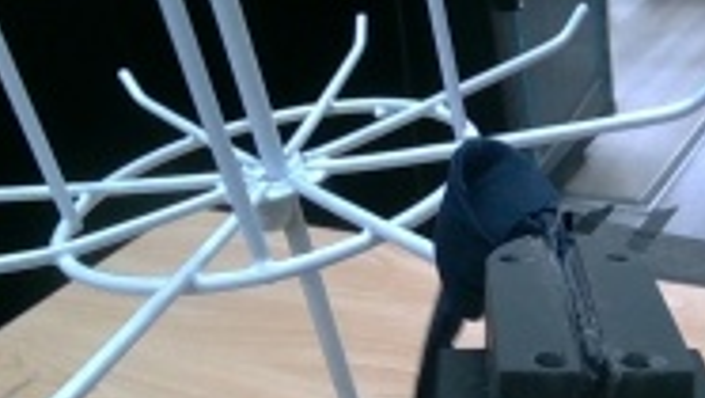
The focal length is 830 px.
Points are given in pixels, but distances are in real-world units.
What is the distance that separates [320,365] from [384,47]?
1012 mm

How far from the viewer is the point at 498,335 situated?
85 millimetres

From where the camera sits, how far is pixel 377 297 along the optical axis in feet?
1.704

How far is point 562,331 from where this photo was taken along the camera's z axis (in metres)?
0.084

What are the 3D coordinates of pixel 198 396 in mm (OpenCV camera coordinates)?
(-84, 111, 475)

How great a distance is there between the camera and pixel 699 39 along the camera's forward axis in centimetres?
258.0

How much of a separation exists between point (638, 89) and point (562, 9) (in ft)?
2.311

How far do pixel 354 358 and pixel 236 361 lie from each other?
0.073 m

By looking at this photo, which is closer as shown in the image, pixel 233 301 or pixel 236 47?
pixel 236 47

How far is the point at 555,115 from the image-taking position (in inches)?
71.12

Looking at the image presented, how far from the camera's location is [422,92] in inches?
57.39

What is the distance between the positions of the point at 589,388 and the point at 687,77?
2481 millimetres

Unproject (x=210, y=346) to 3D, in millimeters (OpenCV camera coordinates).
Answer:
(-84, 90, 516)

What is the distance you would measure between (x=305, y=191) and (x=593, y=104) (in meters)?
1.946

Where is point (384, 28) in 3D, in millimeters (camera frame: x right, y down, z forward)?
(59, -281, 1400)

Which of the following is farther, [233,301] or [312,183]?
[233,301]

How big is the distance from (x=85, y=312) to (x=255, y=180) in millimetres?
424

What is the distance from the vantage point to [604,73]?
207.3 cm

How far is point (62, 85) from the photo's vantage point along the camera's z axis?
130.6 cm

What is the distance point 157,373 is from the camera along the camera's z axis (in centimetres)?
50.6
